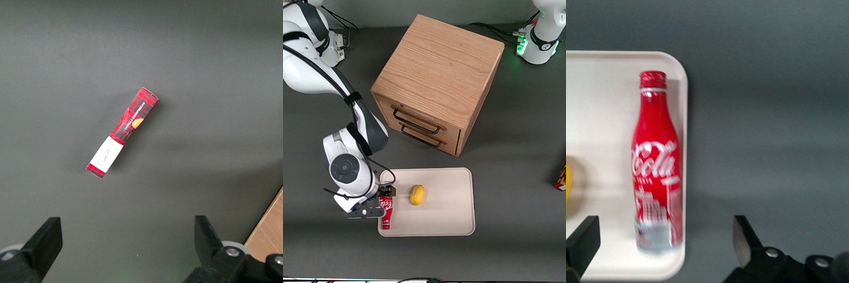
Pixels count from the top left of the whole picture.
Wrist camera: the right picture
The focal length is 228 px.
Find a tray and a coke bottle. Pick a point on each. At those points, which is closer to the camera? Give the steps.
Tray: pixel (575, 106), depth ≈ 27.1 cm
Coke bottle: pixel (656, 162), depth ≈ 22.7 cm
Comparison: 22.7 < 27.1
Closer: coke bottle
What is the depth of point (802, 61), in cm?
27.0
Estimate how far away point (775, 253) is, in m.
0.093
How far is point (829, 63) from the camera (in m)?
0.271
